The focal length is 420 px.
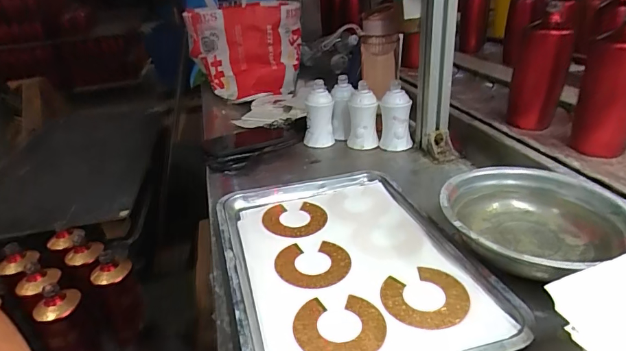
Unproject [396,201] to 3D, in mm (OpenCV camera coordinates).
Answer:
(117, 36, 582)

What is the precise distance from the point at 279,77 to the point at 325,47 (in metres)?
0.297

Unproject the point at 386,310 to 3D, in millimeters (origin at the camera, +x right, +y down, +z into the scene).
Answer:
(72, 131, 404)

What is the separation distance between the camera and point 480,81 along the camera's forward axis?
1.057m

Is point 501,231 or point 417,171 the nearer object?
point 501,231

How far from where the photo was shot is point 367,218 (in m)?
0.542

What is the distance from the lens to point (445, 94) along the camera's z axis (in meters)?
0.695

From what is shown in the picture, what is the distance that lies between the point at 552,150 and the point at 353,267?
0.422 m

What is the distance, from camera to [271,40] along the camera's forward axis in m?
1.046

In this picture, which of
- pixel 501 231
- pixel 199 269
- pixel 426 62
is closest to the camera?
pixel 501 231

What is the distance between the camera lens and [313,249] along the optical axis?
0.494 meters

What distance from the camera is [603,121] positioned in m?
0.628

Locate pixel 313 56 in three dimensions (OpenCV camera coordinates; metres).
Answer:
(0.001, -0.398, 1.390)

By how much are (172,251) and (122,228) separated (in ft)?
0.670

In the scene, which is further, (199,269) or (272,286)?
(199,269)

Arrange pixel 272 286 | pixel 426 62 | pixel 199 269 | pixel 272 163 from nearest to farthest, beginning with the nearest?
pixel 272 286 < pixel 426 62 < pixel 272 163 < pixel 199 269

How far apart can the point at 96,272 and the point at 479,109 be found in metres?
0.872

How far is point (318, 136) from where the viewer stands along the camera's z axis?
2.625 feet

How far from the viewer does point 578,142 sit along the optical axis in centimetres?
65.6

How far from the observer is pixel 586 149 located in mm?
653

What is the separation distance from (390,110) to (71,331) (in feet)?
2.264

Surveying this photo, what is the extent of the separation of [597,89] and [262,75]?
2.436 ft

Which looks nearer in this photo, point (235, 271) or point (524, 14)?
point (235, 271)
